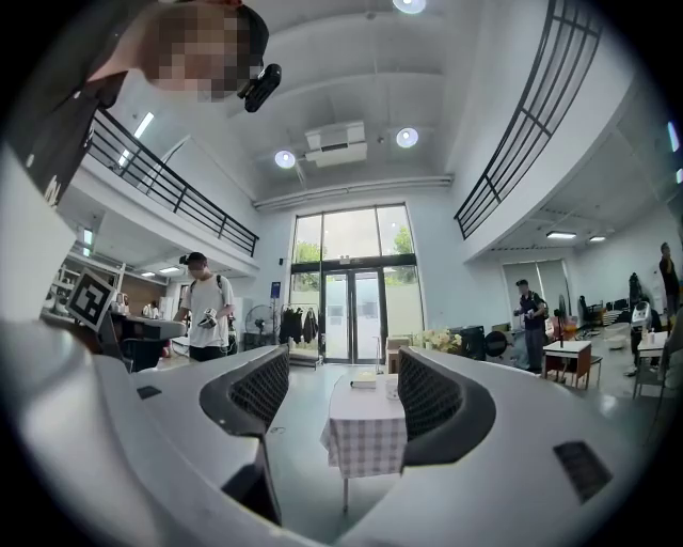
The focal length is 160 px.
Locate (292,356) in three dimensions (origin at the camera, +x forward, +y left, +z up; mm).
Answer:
(3590, 1182, -2177)

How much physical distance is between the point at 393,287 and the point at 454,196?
120.99 inches

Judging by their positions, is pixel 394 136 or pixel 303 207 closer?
pixel 394 136

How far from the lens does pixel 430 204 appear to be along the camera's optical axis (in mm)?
4006

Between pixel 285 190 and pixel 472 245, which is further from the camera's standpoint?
pixel 285 190

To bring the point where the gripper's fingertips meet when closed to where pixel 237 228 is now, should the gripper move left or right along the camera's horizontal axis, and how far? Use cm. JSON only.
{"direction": "left", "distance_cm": 286.9}

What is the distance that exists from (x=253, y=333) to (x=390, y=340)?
3233 millimetres

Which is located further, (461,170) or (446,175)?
(446,175)

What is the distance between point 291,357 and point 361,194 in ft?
15.752

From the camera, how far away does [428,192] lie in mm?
4118

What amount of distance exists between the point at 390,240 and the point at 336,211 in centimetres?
189.1

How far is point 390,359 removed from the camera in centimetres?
270.5

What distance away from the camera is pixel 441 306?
3.253m

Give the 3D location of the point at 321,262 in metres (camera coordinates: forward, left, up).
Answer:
(4.361, 0.522, 0.164)

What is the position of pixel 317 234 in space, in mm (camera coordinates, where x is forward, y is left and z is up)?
(4695, 695, 1007)

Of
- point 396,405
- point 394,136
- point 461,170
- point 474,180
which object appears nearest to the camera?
point 396,405

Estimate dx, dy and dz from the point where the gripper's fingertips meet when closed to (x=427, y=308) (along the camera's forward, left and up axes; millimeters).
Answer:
(3205, -1962, -850)

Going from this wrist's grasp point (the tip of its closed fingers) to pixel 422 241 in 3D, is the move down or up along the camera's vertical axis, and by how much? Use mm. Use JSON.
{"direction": "up", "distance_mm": 718}

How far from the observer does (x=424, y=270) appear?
3569 mm

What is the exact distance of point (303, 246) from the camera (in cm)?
466.9

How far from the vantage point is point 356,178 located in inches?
175.16

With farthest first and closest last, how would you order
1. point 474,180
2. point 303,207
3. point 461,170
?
point 303,207, point 461,170, point 474,180

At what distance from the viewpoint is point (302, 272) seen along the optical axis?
4426 millimetres

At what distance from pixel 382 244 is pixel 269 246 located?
328.5cm

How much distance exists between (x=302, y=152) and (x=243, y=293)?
14.523ft

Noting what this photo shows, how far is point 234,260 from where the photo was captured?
11.723ft

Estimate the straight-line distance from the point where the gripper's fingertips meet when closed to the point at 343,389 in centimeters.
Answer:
95.4
